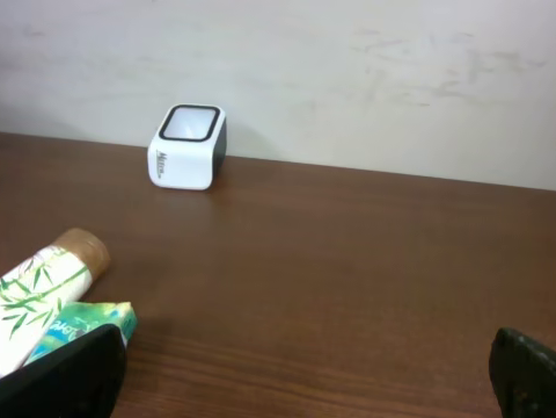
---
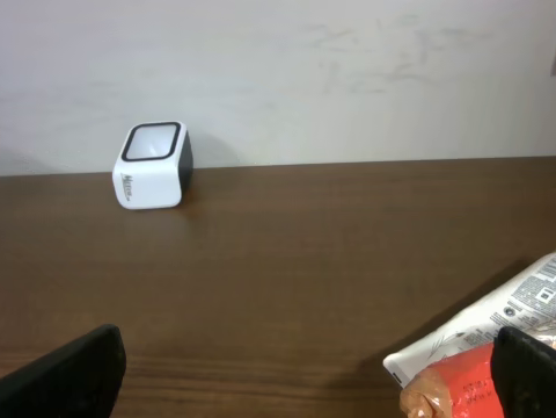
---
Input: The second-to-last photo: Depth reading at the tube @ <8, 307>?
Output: 0.259 metres.
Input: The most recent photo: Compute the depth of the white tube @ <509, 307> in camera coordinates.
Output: 0.279 metres.
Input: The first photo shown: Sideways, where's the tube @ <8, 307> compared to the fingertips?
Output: 0.207 metres to the left.
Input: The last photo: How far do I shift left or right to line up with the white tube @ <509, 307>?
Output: 0.151 metres to the right.
